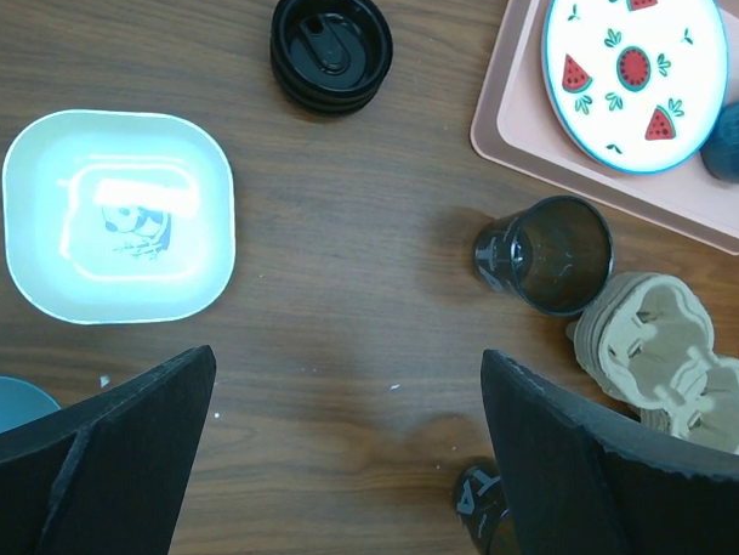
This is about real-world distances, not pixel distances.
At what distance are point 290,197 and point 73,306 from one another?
6.91 inches

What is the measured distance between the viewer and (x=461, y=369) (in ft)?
1.424

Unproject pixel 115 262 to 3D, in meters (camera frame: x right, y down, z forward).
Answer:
(-0.188, -0.011, 0.350)

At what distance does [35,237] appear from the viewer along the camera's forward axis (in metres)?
0.325

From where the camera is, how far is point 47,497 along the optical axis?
0.232 feet

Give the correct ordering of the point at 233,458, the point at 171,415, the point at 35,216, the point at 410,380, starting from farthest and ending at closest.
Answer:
the point at 410,380 → the point at 233,458 → the point at 35,216 → the point at 171,415

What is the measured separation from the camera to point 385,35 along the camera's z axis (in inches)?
13.89

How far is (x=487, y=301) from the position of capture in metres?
0.437

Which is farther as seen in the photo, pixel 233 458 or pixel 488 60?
pixel 488 60

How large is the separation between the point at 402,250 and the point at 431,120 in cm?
11.7

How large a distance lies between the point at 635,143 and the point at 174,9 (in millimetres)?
412

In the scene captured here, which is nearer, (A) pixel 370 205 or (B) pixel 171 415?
(B) pixel 171 415

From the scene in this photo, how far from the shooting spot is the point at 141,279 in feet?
1.152

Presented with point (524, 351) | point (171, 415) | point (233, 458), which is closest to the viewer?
point (171, 415)

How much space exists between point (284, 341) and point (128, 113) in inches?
8.01

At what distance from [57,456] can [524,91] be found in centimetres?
43.3

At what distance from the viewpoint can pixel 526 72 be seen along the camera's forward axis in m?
0.413

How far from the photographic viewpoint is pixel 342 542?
41.4 centimetres

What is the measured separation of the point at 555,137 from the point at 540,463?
1.273 feet

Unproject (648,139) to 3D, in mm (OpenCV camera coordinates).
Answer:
(263, -130, 441)

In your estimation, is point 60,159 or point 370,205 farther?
point 370,205

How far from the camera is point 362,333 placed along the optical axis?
408mm

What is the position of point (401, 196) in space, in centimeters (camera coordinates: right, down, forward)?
(2.7, -7.0, 41.1)
